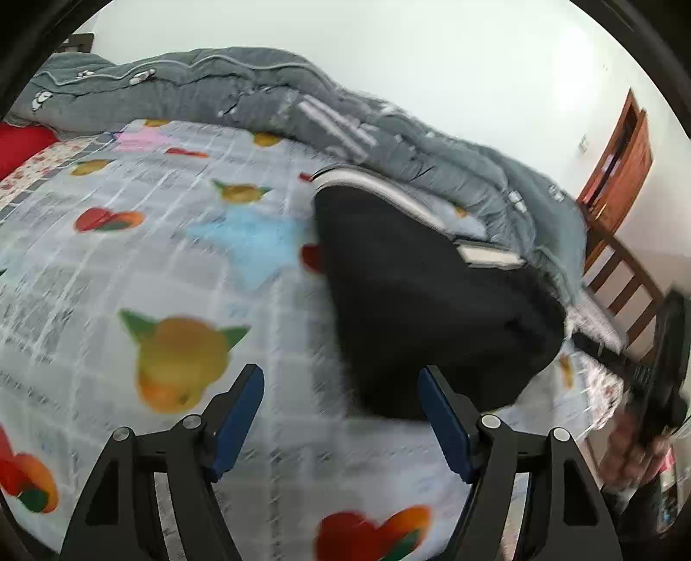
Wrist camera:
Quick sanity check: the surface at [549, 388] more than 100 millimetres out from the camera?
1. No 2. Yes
2.

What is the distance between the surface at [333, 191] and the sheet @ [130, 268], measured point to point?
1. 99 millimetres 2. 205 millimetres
2.

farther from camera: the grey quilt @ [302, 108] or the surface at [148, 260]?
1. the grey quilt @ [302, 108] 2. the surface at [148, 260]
1.

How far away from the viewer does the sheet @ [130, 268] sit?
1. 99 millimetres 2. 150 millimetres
2.

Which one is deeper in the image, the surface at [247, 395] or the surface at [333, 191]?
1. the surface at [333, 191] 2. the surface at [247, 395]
1.

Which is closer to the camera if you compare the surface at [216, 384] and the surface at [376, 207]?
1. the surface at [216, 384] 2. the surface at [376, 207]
1.

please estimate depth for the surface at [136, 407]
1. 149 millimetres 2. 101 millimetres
2.

